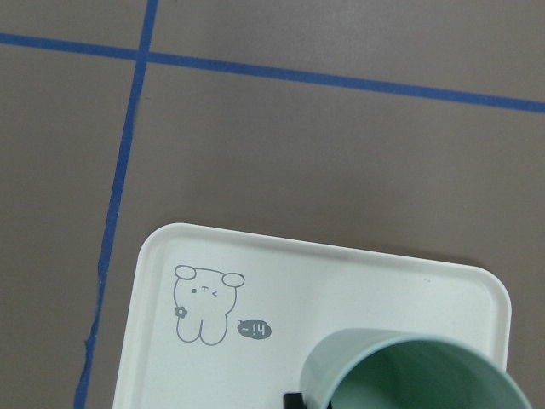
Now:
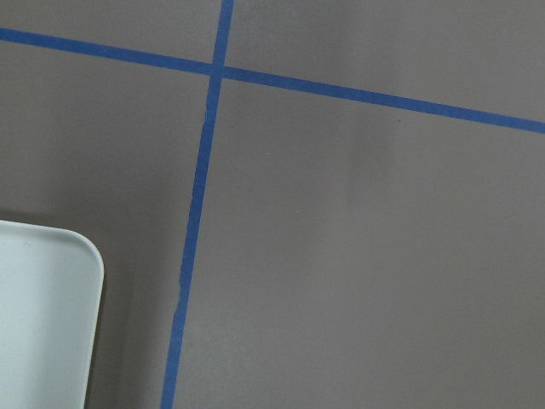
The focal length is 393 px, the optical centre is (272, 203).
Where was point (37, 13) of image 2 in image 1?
[424, 67]
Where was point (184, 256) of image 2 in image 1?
out of view
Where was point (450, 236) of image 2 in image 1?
out of view
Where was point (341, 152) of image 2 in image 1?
out of view
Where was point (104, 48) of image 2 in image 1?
[485, 96]
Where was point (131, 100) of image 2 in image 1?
[512, 143]
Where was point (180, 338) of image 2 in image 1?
out of view
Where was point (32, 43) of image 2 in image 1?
[420, 94]
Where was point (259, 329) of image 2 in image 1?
out of view
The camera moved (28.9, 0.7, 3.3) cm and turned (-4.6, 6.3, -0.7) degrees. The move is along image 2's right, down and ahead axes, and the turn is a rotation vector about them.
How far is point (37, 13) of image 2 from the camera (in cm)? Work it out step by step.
In image 1: (424, 67)
Lens distortion: small
Corrected for the turn = (424, 67) rotated by (4.6, -6.3, 0.7) degrees = (382, 38)
Disparity in x = 382 - 37 = 345 px
Pixels from centre = 382 - 272 = 110 px
Depth = (focal length · move right - pixels from centre · move ahead) / disparity = (393 · 28.9 - 110 · 3.3) / 345 = (11357.7 - 363) / 345 = 10994.7 / 345 = 31.9 cm
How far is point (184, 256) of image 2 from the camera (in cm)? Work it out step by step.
In image 1: out of view, so can't triangulate
Estimated depth ≈ 33.1 cm
